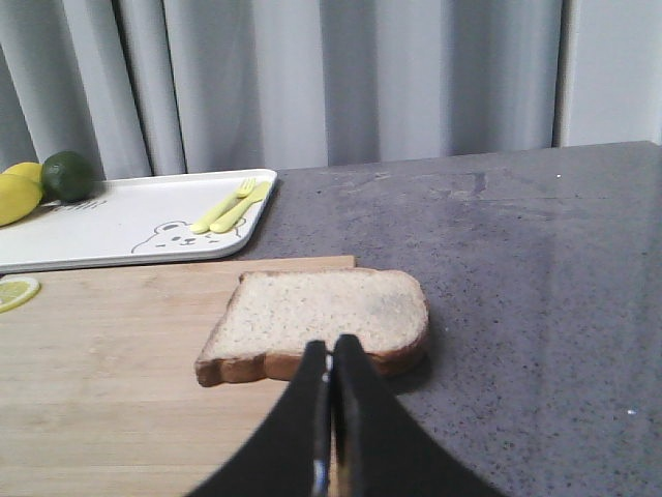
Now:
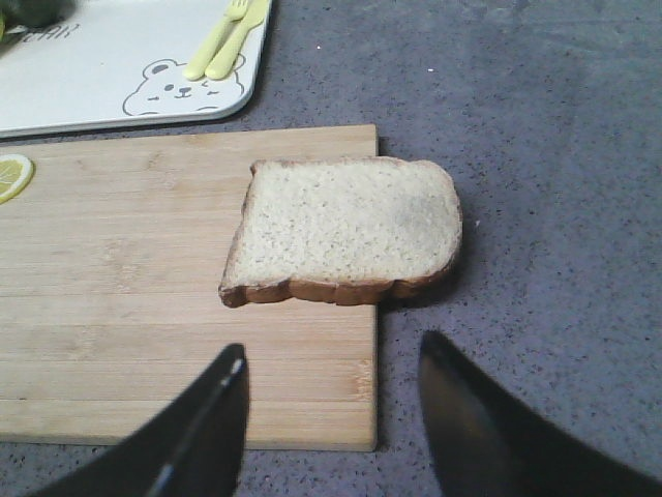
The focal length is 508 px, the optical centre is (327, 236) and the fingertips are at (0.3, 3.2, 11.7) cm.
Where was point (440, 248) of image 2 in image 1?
[408, 330]
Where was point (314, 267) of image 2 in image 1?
[290, 345]
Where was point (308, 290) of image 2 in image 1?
[283, 366]
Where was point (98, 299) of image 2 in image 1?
[76, 382]
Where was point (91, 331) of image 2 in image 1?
[62, 408]
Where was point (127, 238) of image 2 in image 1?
[115, 336]
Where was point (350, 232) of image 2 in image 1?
[325, 319]
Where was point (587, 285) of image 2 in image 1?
[552, 376]
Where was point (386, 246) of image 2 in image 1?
[358, 329]
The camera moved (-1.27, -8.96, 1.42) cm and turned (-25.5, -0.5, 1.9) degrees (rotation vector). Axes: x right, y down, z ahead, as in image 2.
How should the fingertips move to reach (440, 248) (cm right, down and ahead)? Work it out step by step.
In image 1: (408, 330)
Lens distortion: small
Corrected for the turn = (408, 330) rotated by (25.5, 0.5, -1.9) degrees = (414, 97)
Disparity in y = 97 - 248 = -151 px
Pixels from centre = 97 - 236 = -139 px
Depth = (focal length · move down - pixels from centre · move ahead) / disparity = (508 · (-8.96) - (-139) · 1.42) / (-151) = (-4551.68 - (-197.38)) / (-151) = -4354.3 / (-151) = 28.8 cm
Right of the camera = (x - centre x) · depth / focal length = (440 - 327) · 28.8 / 508 = 6.4 cm
Down from the camera = (y - centre y) · depth / focal length = (248 - 236) · 28.8 / 508 = 0.7 cm
From the fingertips = (right, down, depth) - fingertips = (6.4, 0.7, 28.8) - (0.3, 3.2, 11.7) = (6.1, -2.5, 17.1) cm
Would closing now pinch that exact spot? no
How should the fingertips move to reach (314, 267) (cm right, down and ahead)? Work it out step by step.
In image 1: (290, 345)
Lens distortion: small
Corrected for the turn = (290, 345) rotated by (25.5, 0.5, -1.9) degrees = (294, 116)
Disparity in y = 116 - 267 = -151 px
Pixels from centre = 116 - 236 = -120 px
Depth = (focal length · move down - pixels from centre · move ahead) / disparity = (508 · (-8.96) - (-120) · 1.42) / (-151) = (-4551.68 - (-170.4)) / (-151) = -4381.28 / (-151) = 29.0 cm
Right of the camera = (x - centre x) · depth / focal length = (314 - 327) · 29.0 / 508 = -0.7 cm
Down from the camera = (y - centre y) · depth / focal length = (267 - 236) · 29.0 / 508 = 1.8 cm
From the fingertips = (right, down, depth) - fingertips = (-0.7, 1.8, 29.0) - (0.3, 3.2, 11.7) = (-1.0, -1.4, 17.3) cm
Would closing now pinch that exact spot? no
